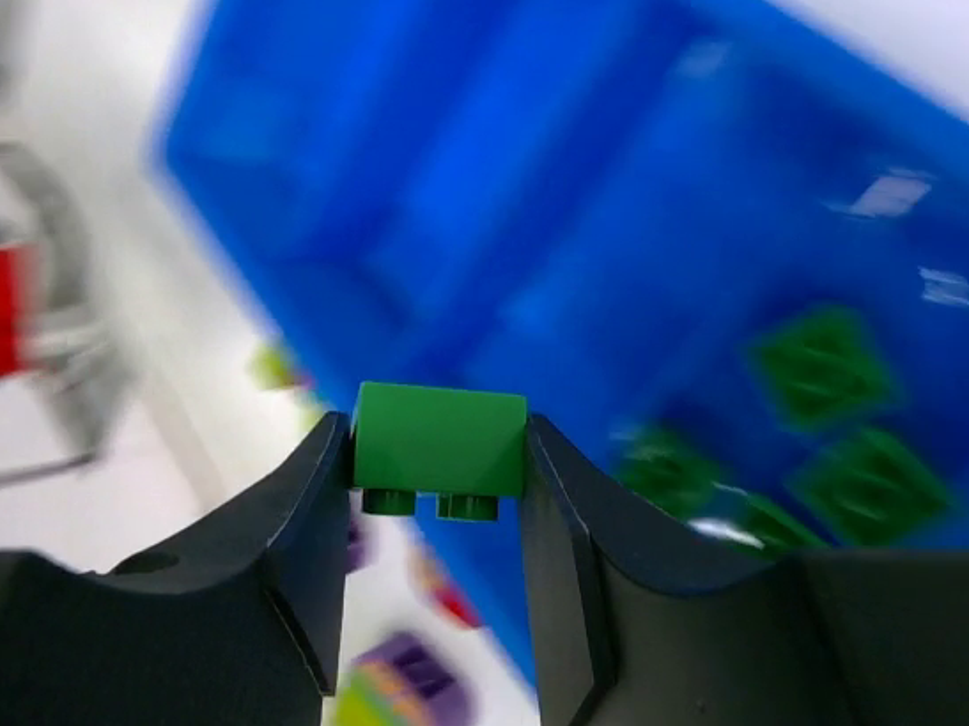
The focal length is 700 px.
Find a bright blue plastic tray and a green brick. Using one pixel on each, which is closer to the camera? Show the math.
Bright blue plastic tray: pixel (500, 149), depth ≈ 31.1 cm
Green brick: pixel (867, 487), depth ≈ 21.2 cm
Compare the depths: 21.2 < 31.1
Closer: green brick
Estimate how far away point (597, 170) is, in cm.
27.5
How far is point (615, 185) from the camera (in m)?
0.277
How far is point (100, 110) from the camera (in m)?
0.536
